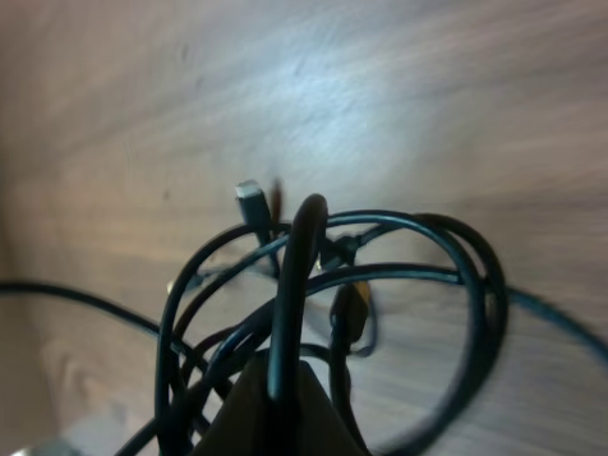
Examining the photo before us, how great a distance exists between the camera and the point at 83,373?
0.647 meters

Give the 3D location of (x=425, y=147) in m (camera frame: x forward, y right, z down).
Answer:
(0.233, 0.067, -0.044)

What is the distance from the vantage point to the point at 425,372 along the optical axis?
0.870 feet

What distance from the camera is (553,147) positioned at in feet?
0.647

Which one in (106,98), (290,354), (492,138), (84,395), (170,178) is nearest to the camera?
(290,354)

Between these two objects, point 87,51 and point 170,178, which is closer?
point 170,178

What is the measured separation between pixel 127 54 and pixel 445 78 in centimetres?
30.5

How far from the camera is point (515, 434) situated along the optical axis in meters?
0.240

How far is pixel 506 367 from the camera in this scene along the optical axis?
0.767ft

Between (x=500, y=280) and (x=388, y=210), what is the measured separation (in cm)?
7.2

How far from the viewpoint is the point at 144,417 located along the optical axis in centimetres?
54.0

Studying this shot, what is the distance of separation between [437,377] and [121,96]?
37.5 cm

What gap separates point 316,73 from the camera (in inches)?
10.40

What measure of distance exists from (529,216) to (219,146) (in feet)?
0.745

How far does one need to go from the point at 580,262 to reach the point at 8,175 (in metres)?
0.783

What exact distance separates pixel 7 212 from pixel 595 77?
84.4 cm

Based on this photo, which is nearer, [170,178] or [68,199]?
[170,178]

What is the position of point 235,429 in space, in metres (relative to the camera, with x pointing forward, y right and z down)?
(0.062, -0.010, 0.030)

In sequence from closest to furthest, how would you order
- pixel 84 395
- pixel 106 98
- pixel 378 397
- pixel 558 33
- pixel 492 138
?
pixel 558 33 → pixel 492 138 → pixel 378 397 → pixel 106 98 → pixel 84 395

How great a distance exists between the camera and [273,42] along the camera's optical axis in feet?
0.913

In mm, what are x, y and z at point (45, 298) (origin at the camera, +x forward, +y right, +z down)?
(681, -443, 120)

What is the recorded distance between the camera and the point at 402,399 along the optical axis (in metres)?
0.281

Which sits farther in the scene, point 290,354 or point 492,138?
point 492,138
